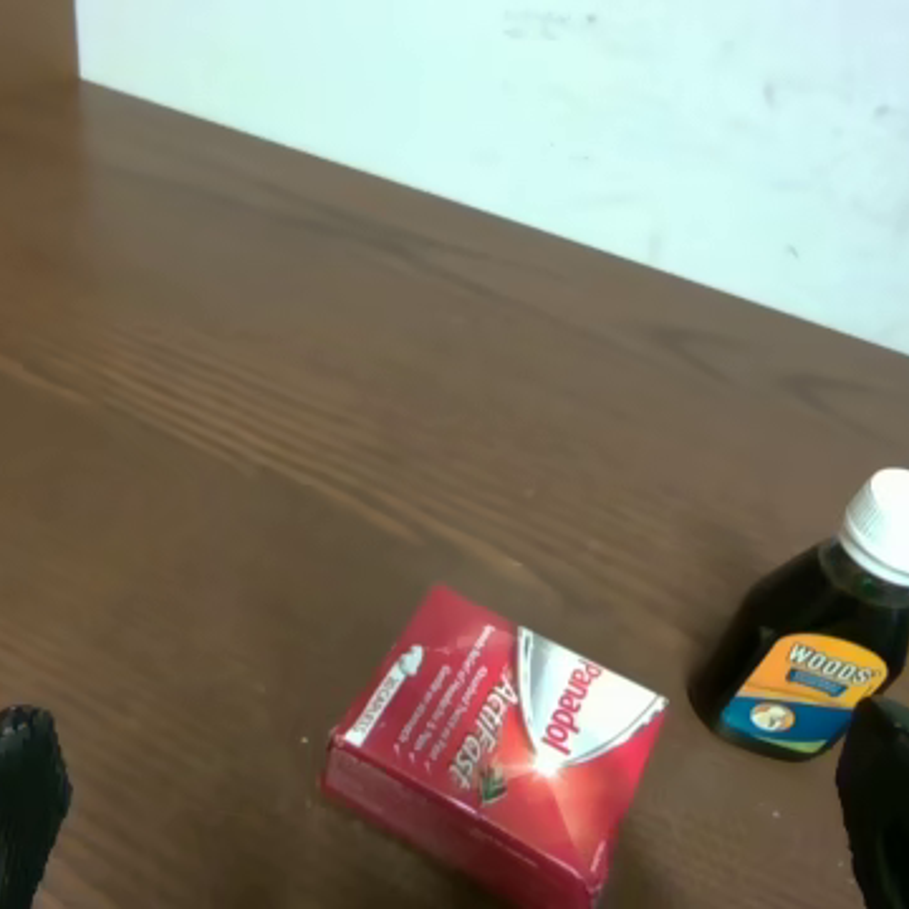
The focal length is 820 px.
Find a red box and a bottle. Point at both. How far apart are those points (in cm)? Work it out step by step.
Red box: pixel (501, 733), depth ≈ 24.3 cm
Bottle: pixel (842, 629), depth ≈ 25.1 cm
Difference in the image plane ≈ 11.0 cm
Depth difference = 25.1 - 24.3 = 0.8 cm
Distance = sqrt(difference in the image plane^2 + depth difference^2) = sqrt(11.0^2 + 0.8^2) = 11.0 cm
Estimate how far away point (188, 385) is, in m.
0.397
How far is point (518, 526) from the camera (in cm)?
36.3
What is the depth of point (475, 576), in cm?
33.5
